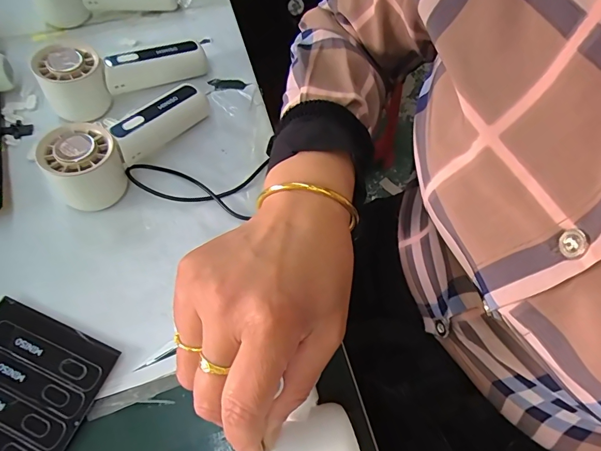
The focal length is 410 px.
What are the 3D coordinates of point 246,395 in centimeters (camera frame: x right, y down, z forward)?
(-2.4, 7.6, 18.2)

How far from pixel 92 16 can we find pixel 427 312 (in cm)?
50.5

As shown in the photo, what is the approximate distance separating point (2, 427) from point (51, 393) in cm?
3.4

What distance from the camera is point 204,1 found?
516 mm

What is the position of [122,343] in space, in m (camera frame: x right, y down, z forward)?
(-0.131, 0.087, 0.300)

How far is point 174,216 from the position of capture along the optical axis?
1.167 ft

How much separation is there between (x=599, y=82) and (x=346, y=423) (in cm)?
20.6

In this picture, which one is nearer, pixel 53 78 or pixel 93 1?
pixel 53 78

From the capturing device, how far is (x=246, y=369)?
0.183m

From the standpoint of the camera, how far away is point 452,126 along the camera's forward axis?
20.5 centimetres

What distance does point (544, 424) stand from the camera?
276mm

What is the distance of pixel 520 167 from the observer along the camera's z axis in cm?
17.8

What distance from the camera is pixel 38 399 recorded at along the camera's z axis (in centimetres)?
28.2

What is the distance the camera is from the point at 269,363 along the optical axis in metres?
0.181

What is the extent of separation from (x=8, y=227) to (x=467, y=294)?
37.0 cm

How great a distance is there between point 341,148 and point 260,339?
0.130 m

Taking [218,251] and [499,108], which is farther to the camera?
[218,251]

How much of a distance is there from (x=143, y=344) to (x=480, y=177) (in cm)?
25.4

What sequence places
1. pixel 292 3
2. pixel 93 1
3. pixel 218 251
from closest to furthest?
pixel 218 251 → pixel 93 1 → pixel 292 3

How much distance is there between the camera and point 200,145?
39.4 cm

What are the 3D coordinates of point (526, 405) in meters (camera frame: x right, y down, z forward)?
(0.152, 0.121, 0.274)

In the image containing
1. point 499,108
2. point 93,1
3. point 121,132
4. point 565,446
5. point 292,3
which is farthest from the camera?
point 292,3
